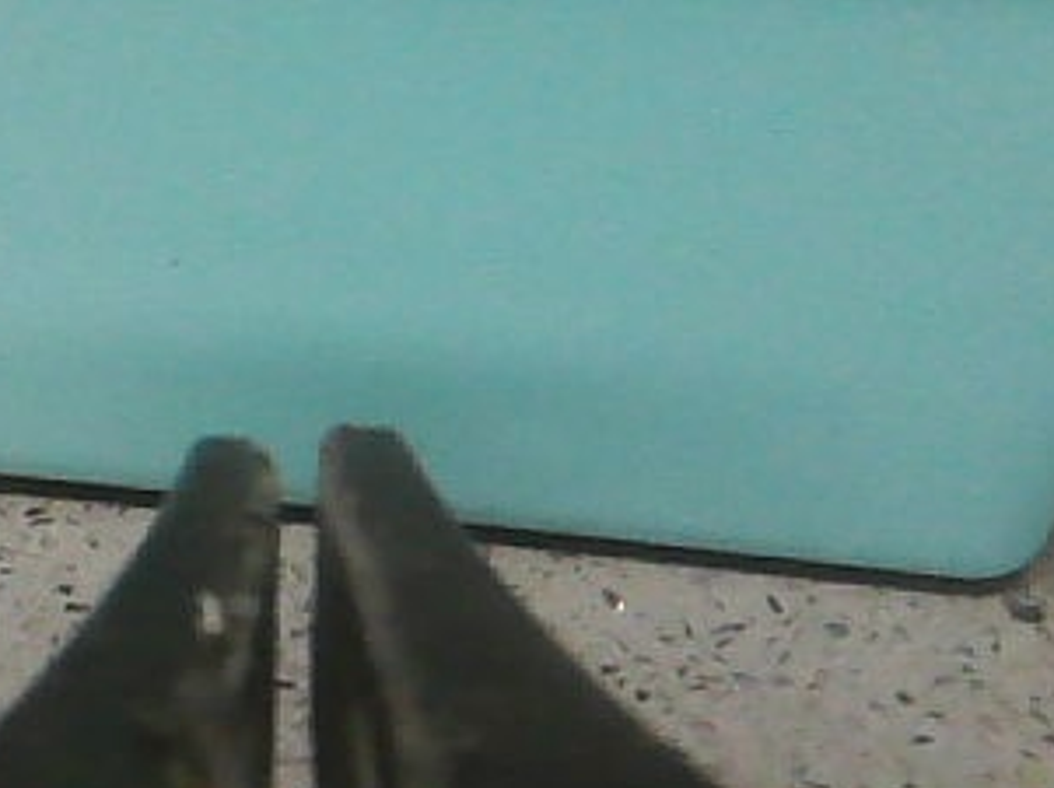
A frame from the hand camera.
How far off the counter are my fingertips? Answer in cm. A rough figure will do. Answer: 7cm
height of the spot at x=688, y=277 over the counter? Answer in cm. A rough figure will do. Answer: 5cm
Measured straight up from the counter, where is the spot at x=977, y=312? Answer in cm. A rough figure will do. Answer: 5cm
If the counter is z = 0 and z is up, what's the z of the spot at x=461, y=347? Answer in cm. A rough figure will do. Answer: 3cm
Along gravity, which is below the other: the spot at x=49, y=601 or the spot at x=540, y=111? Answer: the spot at x=49, y=601
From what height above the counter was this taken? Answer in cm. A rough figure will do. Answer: 15cm
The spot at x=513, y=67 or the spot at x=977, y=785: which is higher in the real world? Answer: the spot at x=513, y=67
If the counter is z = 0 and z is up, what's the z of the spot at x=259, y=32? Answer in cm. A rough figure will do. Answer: 7cm
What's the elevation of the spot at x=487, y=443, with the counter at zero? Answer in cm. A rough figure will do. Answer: 2cm
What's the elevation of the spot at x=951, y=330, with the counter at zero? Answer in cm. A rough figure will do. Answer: 5cm
